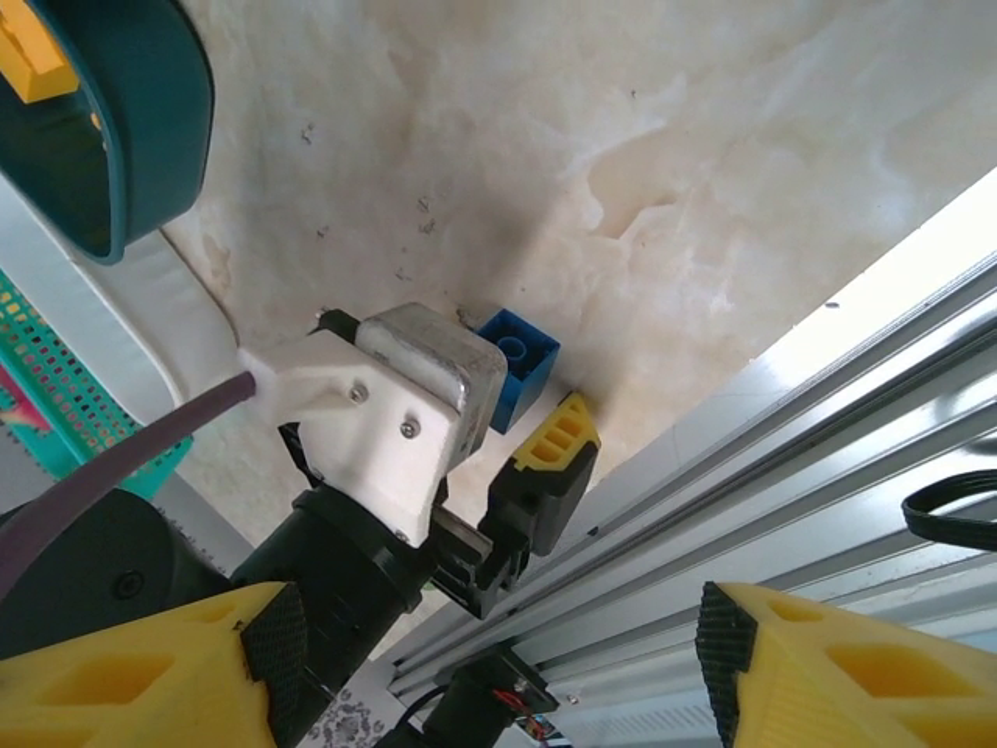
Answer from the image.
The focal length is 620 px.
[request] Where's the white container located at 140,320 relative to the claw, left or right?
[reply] Left.
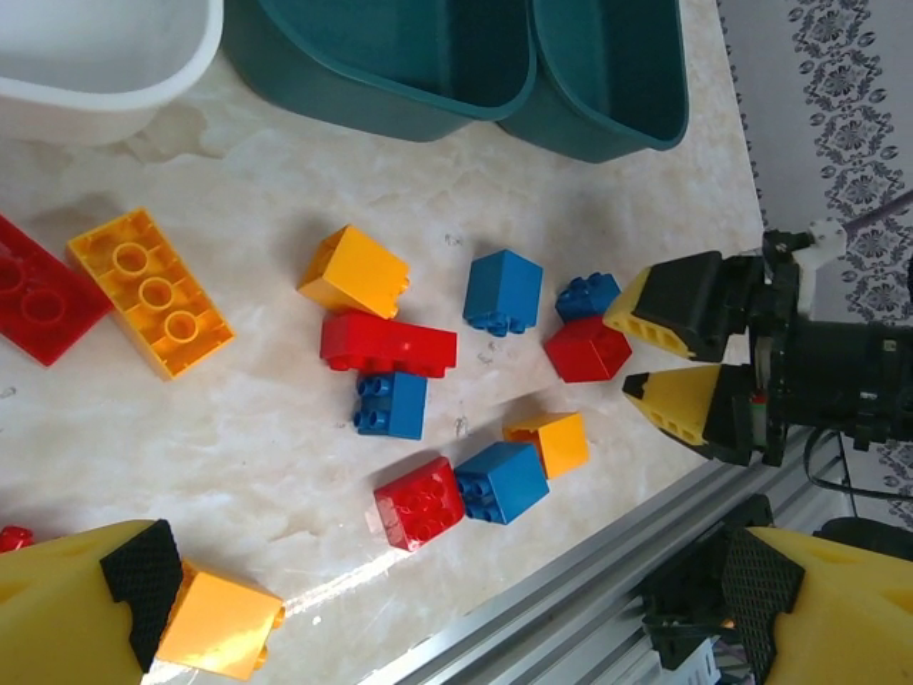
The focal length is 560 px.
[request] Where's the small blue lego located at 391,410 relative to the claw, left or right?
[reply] Left.
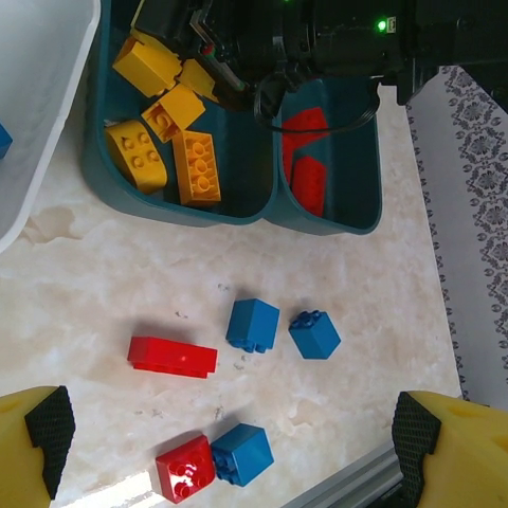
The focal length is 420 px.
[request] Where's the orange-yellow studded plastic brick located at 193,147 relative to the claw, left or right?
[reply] Left.
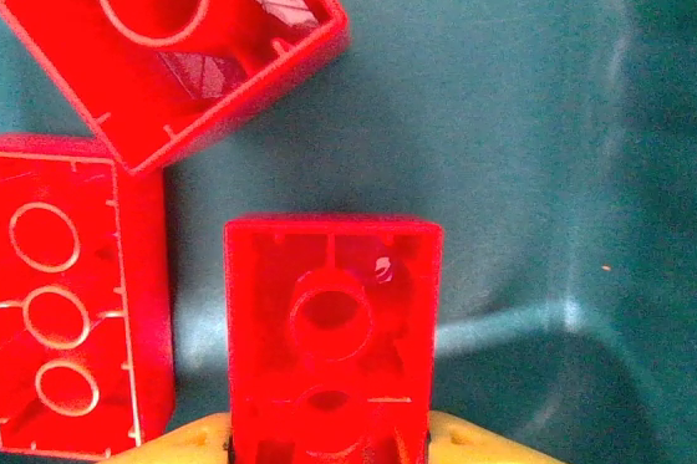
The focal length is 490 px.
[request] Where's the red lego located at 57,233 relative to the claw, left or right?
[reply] Left.
